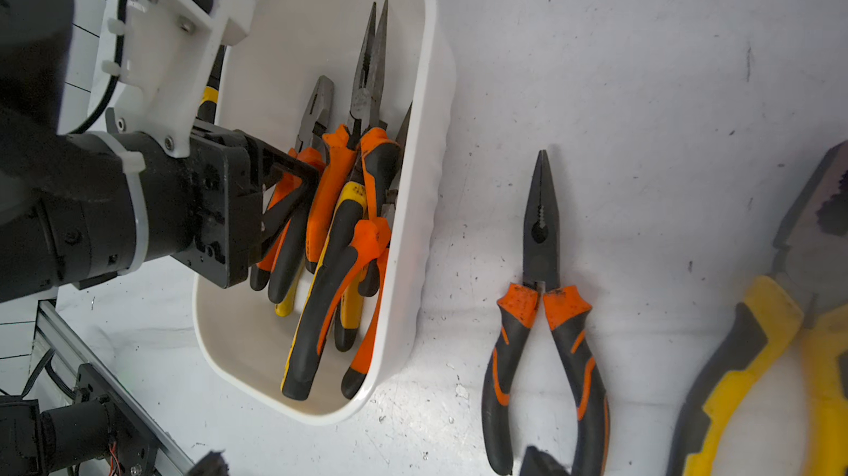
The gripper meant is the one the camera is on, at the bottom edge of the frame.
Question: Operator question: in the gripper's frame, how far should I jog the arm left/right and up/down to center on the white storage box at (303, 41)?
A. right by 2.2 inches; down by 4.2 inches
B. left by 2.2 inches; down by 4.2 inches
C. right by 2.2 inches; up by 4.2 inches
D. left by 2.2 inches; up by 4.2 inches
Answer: D

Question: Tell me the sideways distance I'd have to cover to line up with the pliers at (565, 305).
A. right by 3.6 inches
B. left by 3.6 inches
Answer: A

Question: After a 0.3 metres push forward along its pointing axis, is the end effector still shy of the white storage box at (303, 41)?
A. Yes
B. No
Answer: B

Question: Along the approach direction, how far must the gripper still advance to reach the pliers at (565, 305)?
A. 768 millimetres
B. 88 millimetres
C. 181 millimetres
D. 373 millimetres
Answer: B

